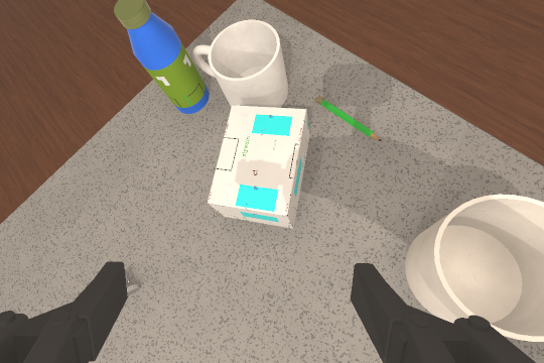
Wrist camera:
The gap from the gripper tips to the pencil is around 28.3 cm.
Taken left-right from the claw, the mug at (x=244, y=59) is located 0.6 cm to the right.
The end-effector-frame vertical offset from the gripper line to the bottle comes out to 9.5 cm up.
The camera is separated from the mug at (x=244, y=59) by 39.5 cm.
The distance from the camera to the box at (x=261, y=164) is 30.4 cm.
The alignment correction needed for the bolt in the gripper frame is 11.4 cm to the left and 13.9 cm down.
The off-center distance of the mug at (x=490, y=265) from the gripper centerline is 21.4 cm to the right.
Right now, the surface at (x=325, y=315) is 22.1 cm from the gripper tips.
